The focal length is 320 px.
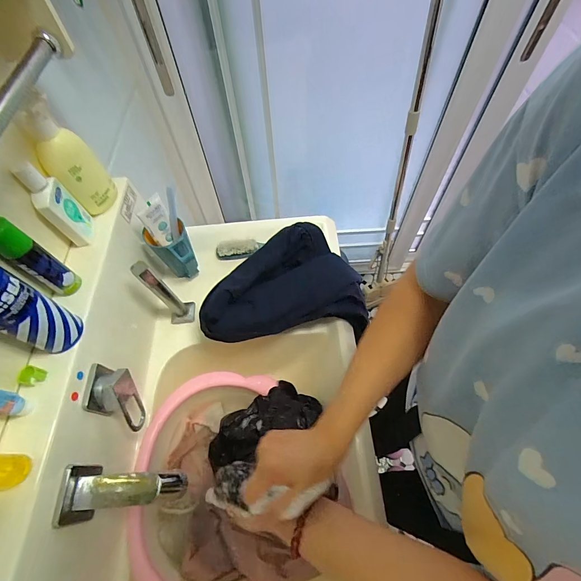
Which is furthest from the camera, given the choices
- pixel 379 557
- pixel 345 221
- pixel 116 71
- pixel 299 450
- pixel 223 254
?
pixel 345 221

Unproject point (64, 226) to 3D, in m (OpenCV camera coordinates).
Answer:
(-0.323, -0.092, 0.454)

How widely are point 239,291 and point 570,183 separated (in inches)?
16.66

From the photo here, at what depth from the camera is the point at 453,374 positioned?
0.923 feet

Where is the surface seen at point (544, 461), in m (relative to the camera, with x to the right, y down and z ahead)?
(0.157, 0.105, 0.196)

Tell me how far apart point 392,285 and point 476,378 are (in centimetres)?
125.4

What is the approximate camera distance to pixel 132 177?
36.62 inches

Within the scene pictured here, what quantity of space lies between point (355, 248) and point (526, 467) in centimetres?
130.6

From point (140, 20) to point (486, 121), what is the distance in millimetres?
993

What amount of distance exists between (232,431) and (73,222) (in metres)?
0.390

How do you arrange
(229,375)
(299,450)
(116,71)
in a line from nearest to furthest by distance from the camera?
(299,450) < (229,375) < (116,71)

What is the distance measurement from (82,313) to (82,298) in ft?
0.107

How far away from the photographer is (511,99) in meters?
0.957

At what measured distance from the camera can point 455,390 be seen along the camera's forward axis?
0.278 meters

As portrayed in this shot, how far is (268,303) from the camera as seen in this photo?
0.533m

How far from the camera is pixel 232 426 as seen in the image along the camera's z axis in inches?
19.17

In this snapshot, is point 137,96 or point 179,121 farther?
point 179,121

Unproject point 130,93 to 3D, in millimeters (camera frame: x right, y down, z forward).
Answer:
(-393, -482, 776)

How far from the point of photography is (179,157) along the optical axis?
0.974 metres

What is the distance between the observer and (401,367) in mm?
343

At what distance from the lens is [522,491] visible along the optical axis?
21.2 centimetres

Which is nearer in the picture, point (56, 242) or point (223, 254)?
point (56, 242)

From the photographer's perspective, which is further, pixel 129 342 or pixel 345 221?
pixel 345 221
